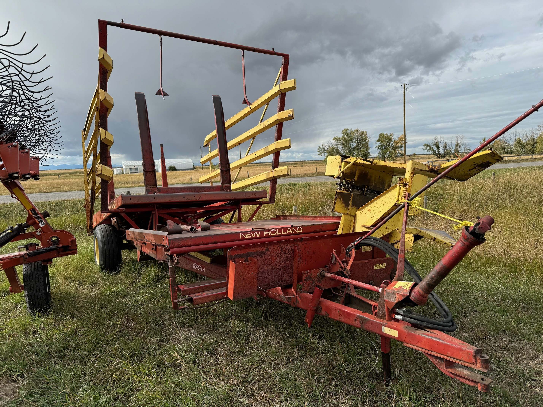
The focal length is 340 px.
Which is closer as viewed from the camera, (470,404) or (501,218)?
(470,404)

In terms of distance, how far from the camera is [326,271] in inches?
111

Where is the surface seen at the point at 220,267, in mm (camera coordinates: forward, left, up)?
(3336, 497, -630)

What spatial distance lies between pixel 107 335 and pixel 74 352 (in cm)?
29

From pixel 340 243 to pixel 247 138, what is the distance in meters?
2.73

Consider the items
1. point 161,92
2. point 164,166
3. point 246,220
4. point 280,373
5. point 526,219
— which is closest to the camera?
point 280,373

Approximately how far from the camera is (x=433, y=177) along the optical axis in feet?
9.61

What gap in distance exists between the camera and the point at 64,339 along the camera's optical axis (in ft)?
10.1

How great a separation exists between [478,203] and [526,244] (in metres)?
3.70

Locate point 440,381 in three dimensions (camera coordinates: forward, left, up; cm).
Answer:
(244, -121, -128)

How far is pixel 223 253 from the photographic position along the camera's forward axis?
10.8ft

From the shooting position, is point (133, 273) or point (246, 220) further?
point (246, 220)

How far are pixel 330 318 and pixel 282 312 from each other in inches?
40.7

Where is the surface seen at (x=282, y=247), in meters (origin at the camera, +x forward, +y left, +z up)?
(2.67, -0.09, -0.35)

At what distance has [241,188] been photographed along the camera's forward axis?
5.48 m

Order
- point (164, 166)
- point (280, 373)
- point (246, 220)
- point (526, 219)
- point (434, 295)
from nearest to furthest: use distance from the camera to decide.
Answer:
point (434, 295)
point (280, 373)
point (164, 166)
point (526, 219)
point (246, 220)

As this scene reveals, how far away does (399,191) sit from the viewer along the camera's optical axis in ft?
8.54

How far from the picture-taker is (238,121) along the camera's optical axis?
17.7ft

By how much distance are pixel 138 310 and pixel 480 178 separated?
1244cm

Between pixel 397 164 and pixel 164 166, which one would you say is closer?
pixel 397 164

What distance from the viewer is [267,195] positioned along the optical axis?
19.7ft

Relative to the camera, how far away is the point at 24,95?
2898 millimetres

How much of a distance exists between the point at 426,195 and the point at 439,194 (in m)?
0.37
